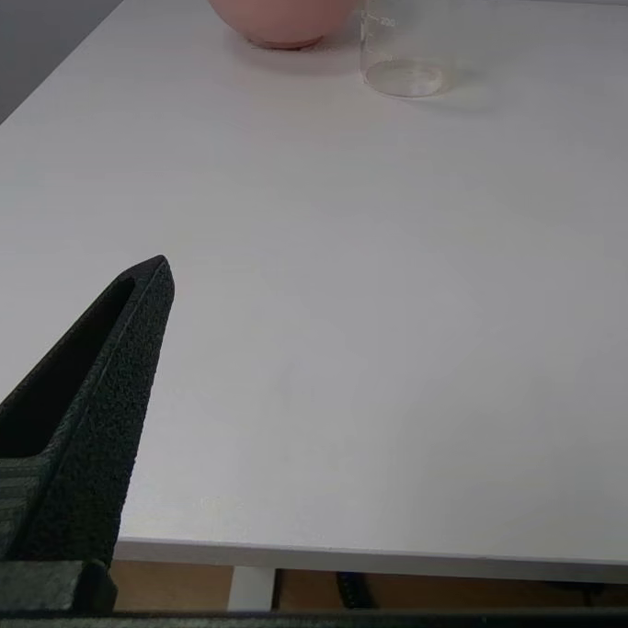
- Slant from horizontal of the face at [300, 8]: 70 degrees
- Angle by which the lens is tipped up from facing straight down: 42 degrees
